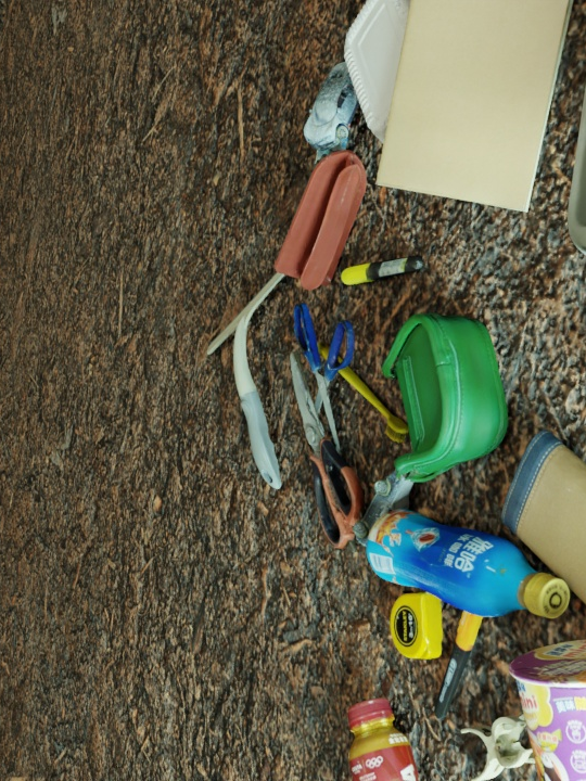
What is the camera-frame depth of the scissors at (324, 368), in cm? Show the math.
Opposite edges: (298, 304), (339, 451)
True size parallel to the image plane ≈ 15.8 cm
Apparent size = √((339 − 298)² + (451 − 304)²) = 153 px
Focal length ≈ 1000 px
Depth = focal length × true size / apparent size = 1000 × 15.8 / 153 = 103.3 cm
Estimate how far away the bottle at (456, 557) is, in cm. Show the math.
Opposite edges: (369, 533), (568, 605)
True size parallel to the image plane ≈ 17.1 cm
Apparent size = √((568 − 369)² + (605 − 533)²) = 212 px
Depth = focal length × true size / apparent size = 1000 × 17.1 / 212 = 80.7 cm
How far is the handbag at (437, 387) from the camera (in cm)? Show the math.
Opposite edges: (427, 314), (427, 481)
True size parallel to the image plane ≈ 14.3 cm
Apparent size = 481 − 314 = 167 px
Depth = focal length × true size / apparent size = 1000 × 14.3 / 167 = 85.6 cm
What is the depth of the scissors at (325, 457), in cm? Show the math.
Opposite edges: (296, 352), (345, 546)
True size parallel to the image plane ≈ 20.5 cm
Apparent size = √((345 − 296)² + (546 − 352)²) = 200 px
Depth = focal length × true size / apparent size = 1000 × 20.5 / 200 = 102.5 cm
